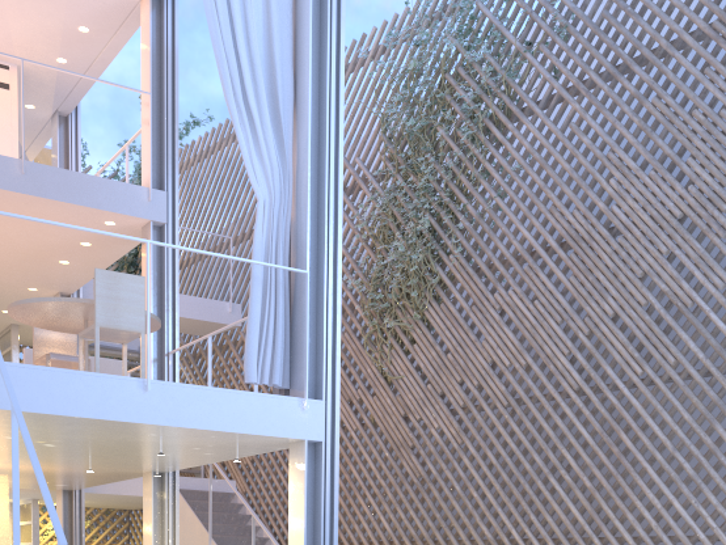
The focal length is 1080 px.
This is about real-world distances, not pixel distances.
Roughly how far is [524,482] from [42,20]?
3.75 meters

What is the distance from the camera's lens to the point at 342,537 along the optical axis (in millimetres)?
7201

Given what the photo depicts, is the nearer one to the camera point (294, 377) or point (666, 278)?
point (294, 377)

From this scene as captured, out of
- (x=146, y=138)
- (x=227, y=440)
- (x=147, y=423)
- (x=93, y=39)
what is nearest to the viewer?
(x=147, y=423)

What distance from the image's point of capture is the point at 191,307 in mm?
8597

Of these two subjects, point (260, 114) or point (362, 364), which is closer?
point (260, 114)

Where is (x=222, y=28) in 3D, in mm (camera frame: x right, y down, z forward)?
(-530, -862, 4829)

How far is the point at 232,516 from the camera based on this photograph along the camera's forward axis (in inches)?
315

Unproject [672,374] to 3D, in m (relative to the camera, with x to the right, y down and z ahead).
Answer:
(1.47, 0.45, 5.28)

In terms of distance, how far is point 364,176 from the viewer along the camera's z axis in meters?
7.78

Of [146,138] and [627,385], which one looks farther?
[146,138]

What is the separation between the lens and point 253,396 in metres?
4.42

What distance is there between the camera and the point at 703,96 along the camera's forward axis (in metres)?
5.61

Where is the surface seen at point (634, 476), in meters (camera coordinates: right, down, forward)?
(1.34, 0.94, 5.31)

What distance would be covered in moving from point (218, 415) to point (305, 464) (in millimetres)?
413

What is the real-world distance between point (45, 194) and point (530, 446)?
281 centimetres

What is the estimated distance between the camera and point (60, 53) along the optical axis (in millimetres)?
7462

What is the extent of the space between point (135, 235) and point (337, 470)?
260cm

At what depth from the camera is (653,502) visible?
5184 millimetres

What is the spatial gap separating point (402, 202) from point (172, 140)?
141 cm

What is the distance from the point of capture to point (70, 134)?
27.1ft

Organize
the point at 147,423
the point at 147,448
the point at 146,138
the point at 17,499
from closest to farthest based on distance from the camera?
the point at 17,499, the point at 147,423, the point at 147,448, the point at 146,138

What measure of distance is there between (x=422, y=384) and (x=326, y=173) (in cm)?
229
